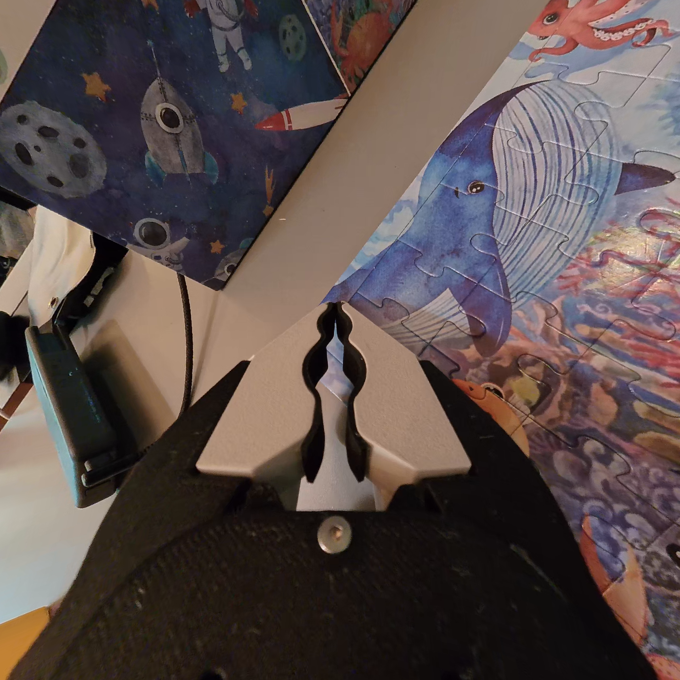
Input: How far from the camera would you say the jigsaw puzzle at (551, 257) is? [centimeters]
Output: 11.9 cm
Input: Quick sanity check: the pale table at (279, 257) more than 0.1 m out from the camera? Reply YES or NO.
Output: YES
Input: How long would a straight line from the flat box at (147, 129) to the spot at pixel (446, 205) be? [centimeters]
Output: 14.4 cm
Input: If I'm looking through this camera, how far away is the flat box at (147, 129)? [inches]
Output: 5.1 in
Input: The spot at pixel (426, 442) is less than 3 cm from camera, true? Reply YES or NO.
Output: NO
